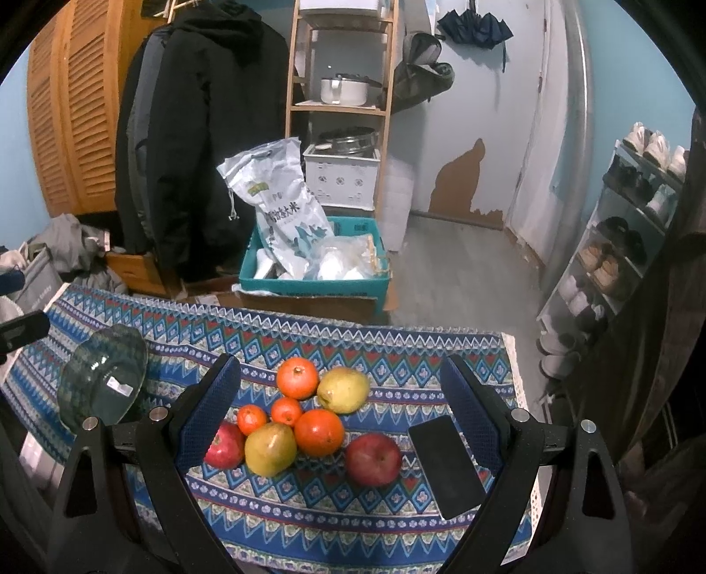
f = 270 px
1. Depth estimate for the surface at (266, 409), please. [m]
0.367m
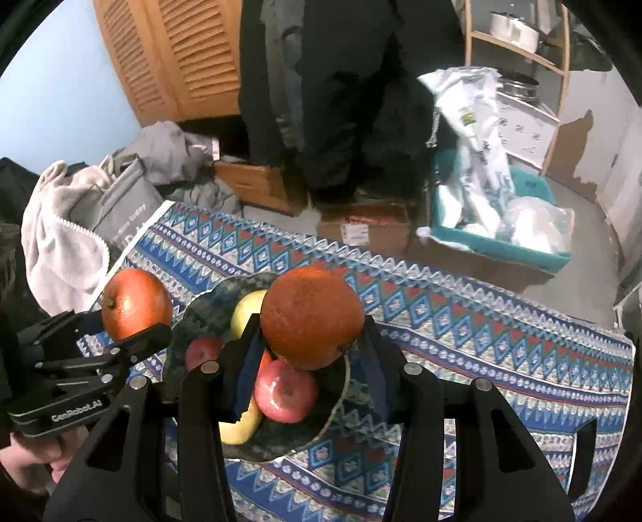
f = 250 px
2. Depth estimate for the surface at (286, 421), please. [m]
0.218m
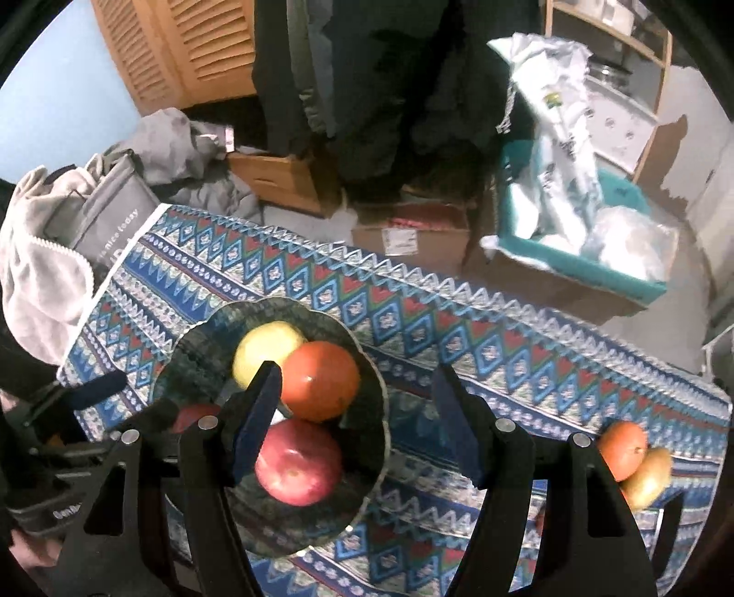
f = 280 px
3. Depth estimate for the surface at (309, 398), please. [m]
0.202m
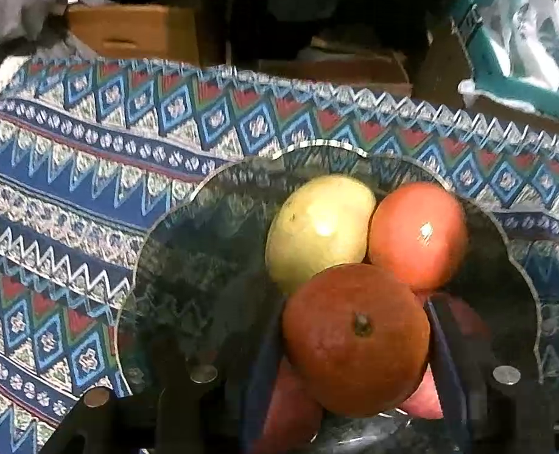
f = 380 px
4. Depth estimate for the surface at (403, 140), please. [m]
0.287m
